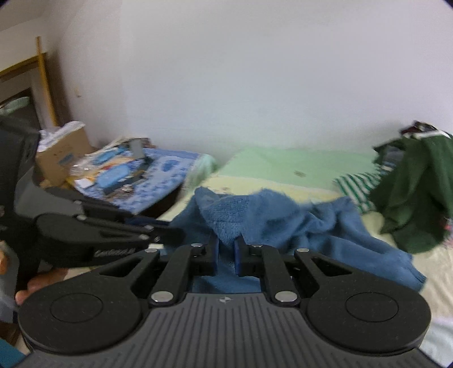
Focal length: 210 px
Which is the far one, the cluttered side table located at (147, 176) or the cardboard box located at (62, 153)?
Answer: I'd go with the cardboard box.
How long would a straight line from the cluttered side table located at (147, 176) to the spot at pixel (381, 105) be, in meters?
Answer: Straight line: 0.848 m.
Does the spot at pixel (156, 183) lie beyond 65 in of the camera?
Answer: nope
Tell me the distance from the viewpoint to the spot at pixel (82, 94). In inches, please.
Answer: Its depth is about 51.0 in.
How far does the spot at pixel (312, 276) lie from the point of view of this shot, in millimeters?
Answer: 65 mm or so.
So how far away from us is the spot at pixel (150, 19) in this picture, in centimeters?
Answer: The camera is 68.7 cm from the spot at pixel (150, 19).
